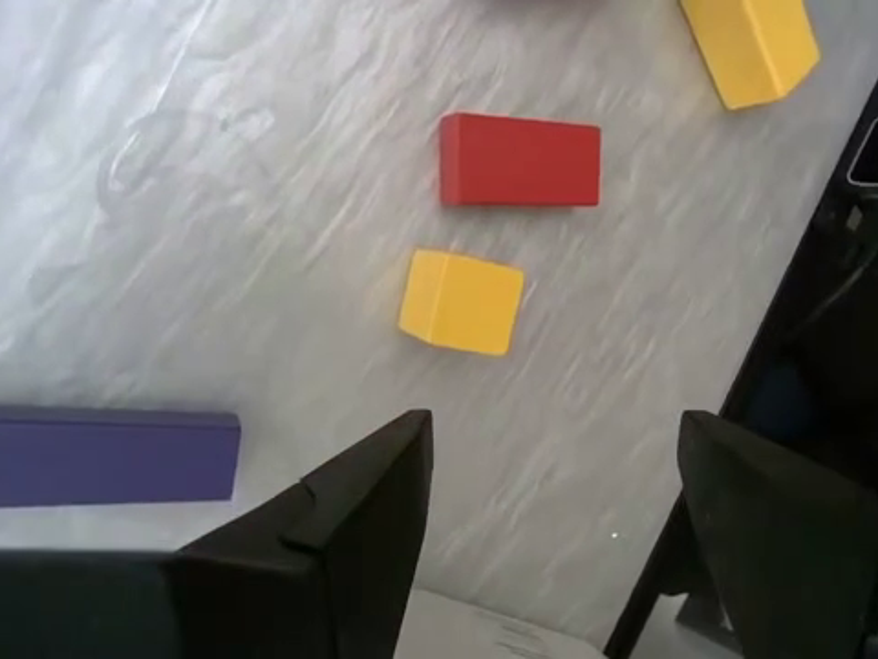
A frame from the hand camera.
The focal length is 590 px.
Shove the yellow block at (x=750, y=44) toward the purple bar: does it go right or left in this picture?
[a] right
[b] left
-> b
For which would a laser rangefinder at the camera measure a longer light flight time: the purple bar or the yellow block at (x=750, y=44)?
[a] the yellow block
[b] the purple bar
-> a
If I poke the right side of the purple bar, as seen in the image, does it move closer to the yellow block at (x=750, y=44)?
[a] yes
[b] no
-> b
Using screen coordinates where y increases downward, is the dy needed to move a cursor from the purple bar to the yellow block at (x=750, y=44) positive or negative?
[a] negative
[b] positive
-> a
